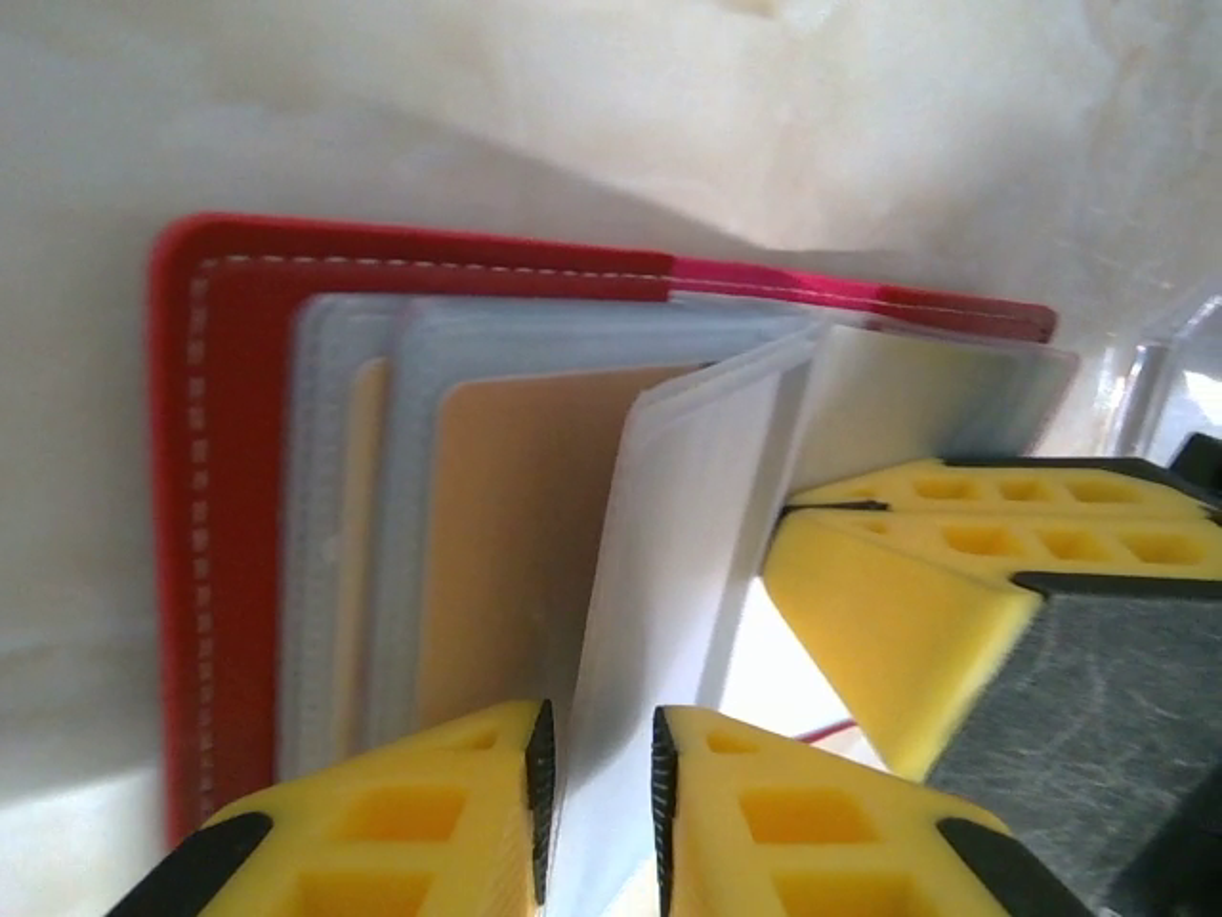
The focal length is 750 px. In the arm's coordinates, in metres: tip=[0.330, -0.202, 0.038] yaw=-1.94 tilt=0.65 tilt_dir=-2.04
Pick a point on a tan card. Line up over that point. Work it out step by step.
Tan card: at (518, 554)
Going straight down, the gripper lands at: (587, 720)
Error right in the picture ≈ -0.005 m
Error up in the picture ≈ 0.023 m
Picture right, in the arm's axes = (cos(yaw), sin(yaw)) = (cos(-1.94), sin(-1.94)) = (-0.361, -0.933)
Picture up, in the arm's axes = (-sin(yaw), cos(yaw)) = (0.933, -0.361)
Move = error right * picture right + error up * picture up = -0.005 * (-0.361, -0.933) + 0.023 * (0.933, -0.361) = (0.023, -0.004) m
Goal = tip + move = (0.330, -0.202) + (0.023, -0.004) = (0.353, -0.206) m
Length of the move = sqrt(0.023^2 + (-0.004)^2) = 0.023 m
Lined up before moving (within 0.02 m)? 0.023 >= 0.02, so no
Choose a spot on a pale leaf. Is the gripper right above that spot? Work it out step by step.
Pale leaf: at (669, 554)
Going straight down, the gripper lands at: (587, 720)
Error right in the picture ≈ 0.016 m
Error up in the picture ≈ 0.017 m
Picture right, in the arm's axes = (cos(yaw), sin(yaw)) = (cos(-1.94), sin(-1.94)) = (-0.361, -0.933)
Picture up, in the arm's axes = (-sin(yaw), cos(yaw)) = (0.933, -0.361)
Move = error right * picture right + error up * picture up = 0.016 * (-0.361, -0.933) + 0.017 * (0.933, -0.361) = (0.010, -0.021) m
Goal = tip + move = (0.330, -0.202) + (0.010, -0.021) = (0.340, -0.223) m
Length of the move = sqrt(0.010^2 + (-0.021)^2) = 0.023 m
Lined up (within 0.02 m)? 0.023 >= 0.02, so no
